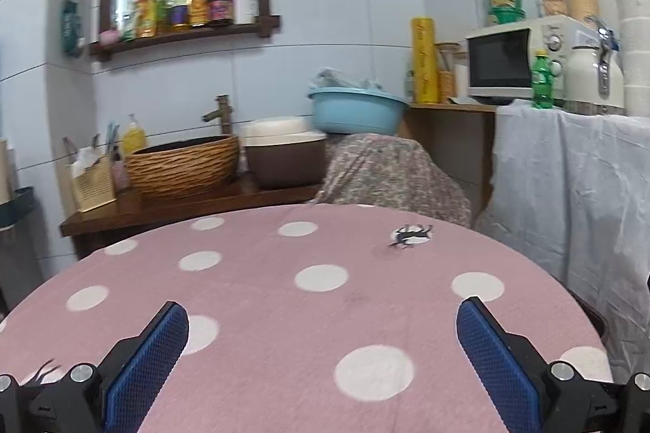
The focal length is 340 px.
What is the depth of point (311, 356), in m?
0.293
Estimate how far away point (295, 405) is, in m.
0.235
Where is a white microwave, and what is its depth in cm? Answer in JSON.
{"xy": [499, 50], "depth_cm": 88.6}
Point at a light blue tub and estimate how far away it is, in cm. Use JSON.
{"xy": [341, 110], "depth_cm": 101.6}
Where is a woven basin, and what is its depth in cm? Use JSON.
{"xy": [192, 167], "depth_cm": 86.8}
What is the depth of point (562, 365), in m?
0.062
